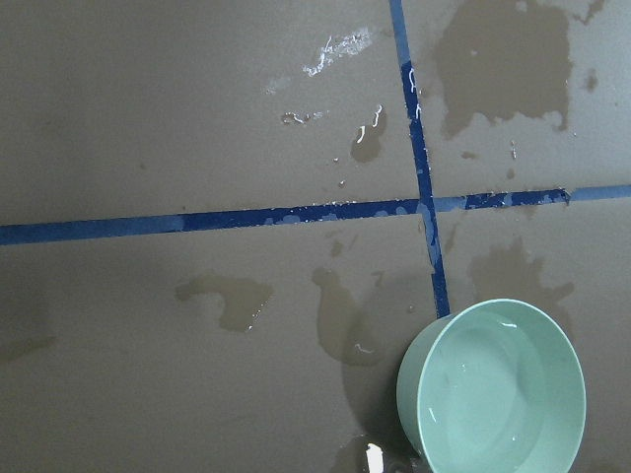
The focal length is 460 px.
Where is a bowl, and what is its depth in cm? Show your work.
Location: (491, 384)
Edges: (397, 385), (584, 385)
Apparent size = 584 - 397 = 187 px
Real size: about 11.8 cm
Depth = focal length * real size / apparent size = 460 * 11.8 / 187 = 29.0 cm
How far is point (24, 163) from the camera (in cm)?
23.6
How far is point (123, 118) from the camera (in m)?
0.255
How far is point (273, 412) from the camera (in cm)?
26.3
